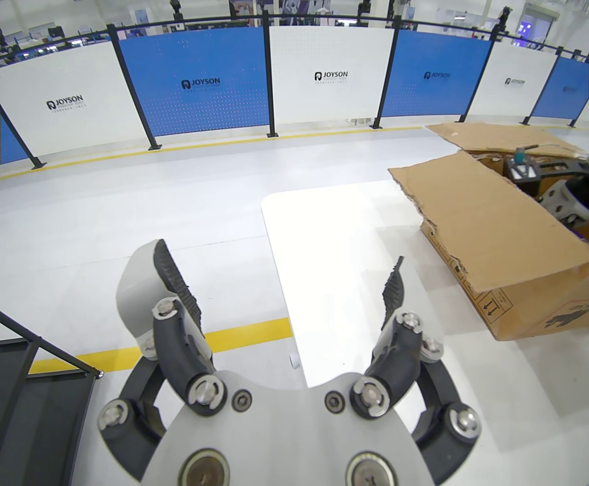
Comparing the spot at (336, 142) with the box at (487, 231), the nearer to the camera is the box at (487, 231).
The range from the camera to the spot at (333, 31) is 2.1 m.
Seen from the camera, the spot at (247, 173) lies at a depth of 2.1 m.
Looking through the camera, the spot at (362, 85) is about 2.6 m away.
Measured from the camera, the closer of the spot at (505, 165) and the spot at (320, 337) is the spot at (320, 337).
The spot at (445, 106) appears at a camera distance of 2.9 m.
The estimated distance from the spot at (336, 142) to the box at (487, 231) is 2.7 m.
